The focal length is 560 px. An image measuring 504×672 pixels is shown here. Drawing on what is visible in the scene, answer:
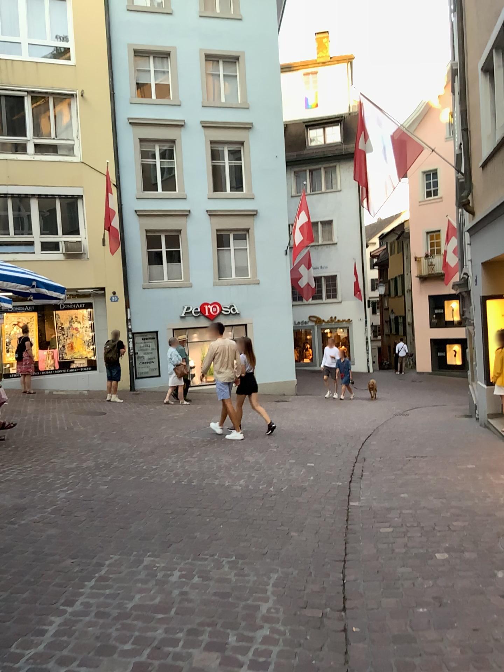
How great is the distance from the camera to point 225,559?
3496 mm

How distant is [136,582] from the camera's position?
3133 millimetres

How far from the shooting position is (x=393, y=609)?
2.85 metres

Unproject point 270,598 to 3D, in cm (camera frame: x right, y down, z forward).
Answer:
(10, 144, 298)

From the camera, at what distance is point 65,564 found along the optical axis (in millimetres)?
3369

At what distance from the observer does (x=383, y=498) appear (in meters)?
4.75

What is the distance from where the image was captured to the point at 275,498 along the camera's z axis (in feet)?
15.8

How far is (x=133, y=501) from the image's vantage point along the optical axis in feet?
15.2

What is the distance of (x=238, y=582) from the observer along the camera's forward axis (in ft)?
10.4

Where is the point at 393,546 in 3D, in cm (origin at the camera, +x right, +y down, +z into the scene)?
(95, 144, 369)

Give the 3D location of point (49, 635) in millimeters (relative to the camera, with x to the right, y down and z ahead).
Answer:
(-933, 1424, 2590)

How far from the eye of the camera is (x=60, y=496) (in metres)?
4.73

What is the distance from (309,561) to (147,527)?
1.24m

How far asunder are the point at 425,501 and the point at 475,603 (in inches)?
71.0

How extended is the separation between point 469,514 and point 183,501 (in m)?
2.27
